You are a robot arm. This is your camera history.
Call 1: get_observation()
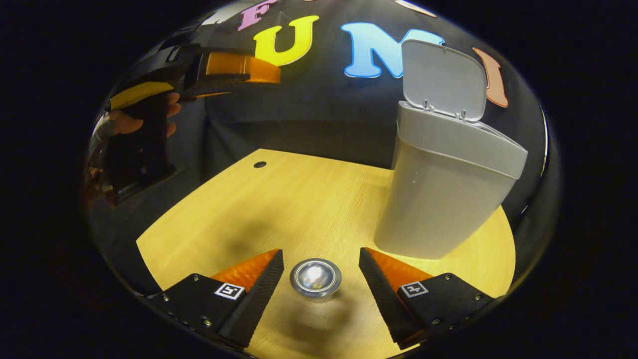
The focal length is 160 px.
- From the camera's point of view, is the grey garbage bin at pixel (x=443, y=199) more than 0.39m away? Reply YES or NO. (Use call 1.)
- NO
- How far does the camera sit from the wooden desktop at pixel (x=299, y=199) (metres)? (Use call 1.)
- 0.433m
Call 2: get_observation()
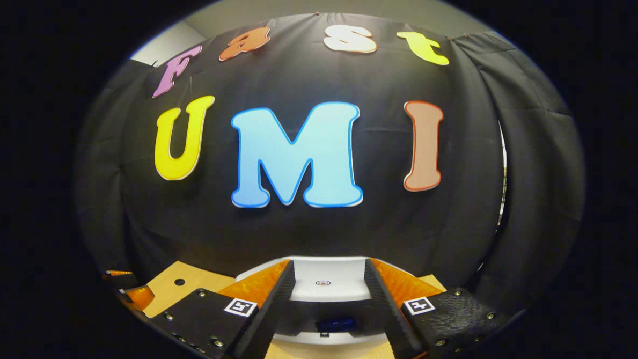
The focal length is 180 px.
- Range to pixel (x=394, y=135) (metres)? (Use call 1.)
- 0.456m
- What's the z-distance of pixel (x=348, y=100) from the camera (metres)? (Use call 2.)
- 0.399m
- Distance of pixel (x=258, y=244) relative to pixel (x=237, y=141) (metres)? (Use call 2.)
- 0.337m
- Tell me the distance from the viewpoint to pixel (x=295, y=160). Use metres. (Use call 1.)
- 0.627m
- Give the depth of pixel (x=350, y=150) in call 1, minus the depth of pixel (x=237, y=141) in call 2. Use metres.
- 0.144m
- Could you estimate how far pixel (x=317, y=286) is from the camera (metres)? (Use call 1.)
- 0.128m
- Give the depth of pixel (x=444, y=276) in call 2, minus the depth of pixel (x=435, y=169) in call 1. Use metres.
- 0.285m
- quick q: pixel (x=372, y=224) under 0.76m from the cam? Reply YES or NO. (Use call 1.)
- YES
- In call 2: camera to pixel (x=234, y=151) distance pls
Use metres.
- 0.419m
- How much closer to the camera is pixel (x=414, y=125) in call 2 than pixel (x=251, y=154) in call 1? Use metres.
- 0.301m
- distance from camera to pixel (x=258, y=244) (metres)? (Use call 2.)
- 0.451m
